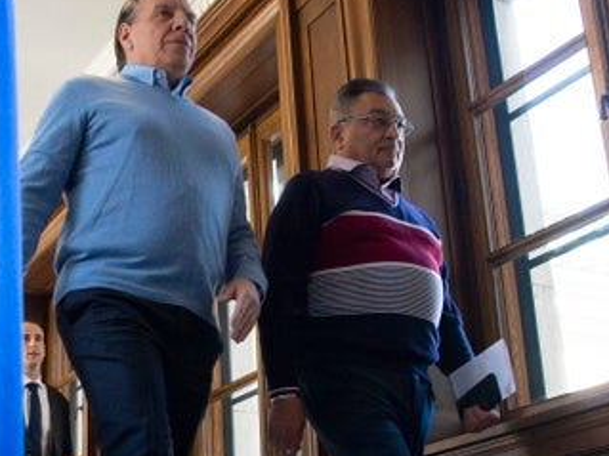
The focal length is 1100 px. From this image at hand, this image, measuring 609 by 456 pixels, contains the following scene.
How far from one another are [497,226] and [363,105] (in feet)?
2.98

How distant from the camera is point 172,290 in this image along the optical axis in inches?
71.7

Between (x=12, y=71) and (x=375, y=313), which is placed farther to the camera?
(x=375, y=313)

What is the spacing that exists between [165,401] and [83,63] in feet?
13.5

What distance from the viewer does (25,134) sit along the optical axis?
632cm

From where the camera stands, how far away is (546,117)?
3170 mm

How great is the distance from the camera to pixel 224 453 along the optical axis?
14.0 feet

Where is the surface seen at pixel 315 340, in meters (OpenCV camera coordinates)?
(0.02, 0.22, 2.15)

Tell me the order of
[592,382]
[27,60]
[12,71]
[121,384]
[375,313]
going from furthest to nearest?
[27,60] > [592,382] > [375,313] > [121,384] > [12,71]

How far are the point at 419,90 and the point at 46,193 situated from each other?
1.76 m

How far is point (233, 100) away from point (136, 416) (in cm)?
302

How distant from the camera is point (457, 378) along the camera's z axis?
253 centimetres

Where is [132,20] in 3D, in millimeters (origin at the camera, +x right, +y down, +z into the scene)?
(-335, -404, 2148)

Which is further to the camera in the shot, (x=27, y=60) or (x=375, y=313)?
(x=27, y=60)

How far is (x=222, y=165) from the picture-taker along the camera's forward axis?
2.05 m

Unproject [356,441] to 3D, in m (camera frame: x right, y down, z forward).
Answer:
(0.09, 0.39, 2.02)

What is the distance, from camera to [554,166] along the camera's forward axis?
3.09 metres

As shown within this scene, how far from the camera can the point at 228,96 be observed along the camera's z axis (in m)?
4.58

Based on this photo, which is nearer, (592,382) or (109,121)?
(109,121)

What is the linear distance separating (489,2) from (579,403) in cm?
151

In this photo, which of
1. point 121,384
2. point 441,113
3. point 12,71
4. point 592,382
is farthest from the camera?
point 441,113

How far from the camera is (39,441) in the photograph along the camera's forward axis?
3.58 m

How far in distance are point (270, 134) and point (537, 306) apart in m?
1.84
